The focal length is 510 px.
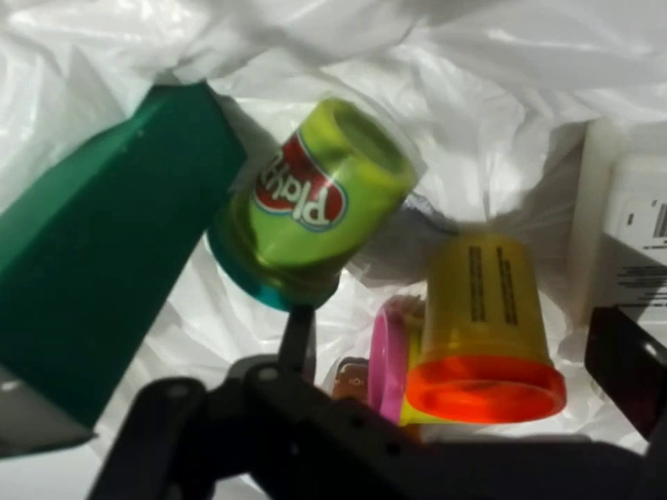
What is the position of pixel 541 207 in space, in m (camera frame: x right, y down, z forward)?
(0.072, -0.015, 0.173)

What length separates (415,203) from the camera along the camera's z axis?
182mm

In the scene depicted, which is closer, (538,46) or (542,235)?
(538,46)

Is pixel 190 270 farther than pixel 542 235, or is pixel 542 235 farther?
pixel 190 270

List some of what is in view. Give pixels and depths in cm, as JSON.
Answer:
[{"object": "pink lid", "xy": [387, 362], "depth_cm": 20.1}, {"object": "yellow tub", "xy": [484, 298], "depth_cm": 16.6}, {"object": "tilted green tub", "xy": [307, 201], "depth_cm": 14.8}, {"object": "green box", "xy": [85, 228], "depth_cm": 11.8}]

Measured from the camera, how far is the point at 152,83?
14.1 centimetres

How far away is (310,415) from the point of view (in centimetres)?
9.3

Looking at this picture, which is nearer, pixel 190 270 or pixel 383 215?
pixel 383 215

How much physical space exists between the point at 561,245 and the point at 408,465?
130 millimetres

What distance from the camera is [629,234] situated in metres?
0.14

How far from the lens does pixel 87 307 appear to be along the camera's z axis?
11.6 centimetres

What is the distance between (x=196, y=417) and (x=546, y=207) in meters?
0.13

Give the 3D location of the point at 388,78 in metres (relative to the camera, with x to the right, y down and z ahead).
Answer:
(0.017, -0.051, 0.153)

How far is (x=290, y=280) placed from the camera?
160 mm

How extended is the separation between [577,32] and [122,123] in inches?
4.91

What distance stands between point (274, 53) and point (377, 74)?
0.04 m

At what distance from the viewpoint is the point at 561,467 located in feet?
0.28

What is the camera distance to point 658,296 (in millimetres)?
156
